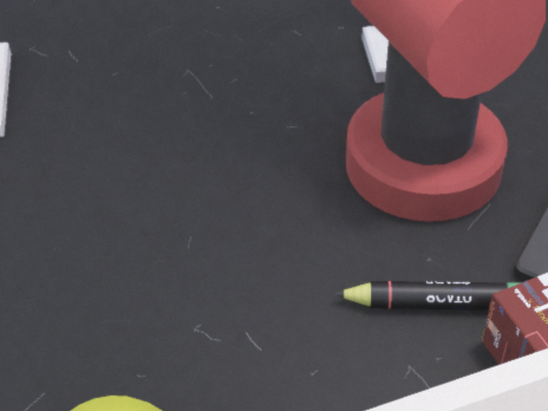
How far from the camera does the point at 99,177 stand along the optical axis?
74.6 centimetres

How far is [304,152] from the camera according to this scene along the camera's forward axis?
2.496 feet

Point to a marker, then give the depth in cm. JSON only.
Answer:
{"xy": [424, 294], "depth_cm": 64.5}

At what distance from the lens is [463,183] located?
0.69 meters

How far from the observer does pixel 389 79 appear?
0.68m

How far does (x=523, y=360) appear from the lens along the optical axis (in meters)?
0.48

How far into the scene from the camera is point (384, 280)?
674 millimetres

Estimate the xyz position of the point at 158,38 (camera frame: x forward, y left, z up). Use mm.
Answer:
(861, 98, 142)

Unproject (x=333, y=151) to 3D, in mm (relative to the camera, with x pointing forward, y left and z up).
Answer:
(761, -45, 40)

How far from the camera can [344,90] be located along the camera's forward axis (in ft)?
2.66

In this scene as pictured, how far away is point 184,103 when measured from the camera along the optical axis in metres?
0.80
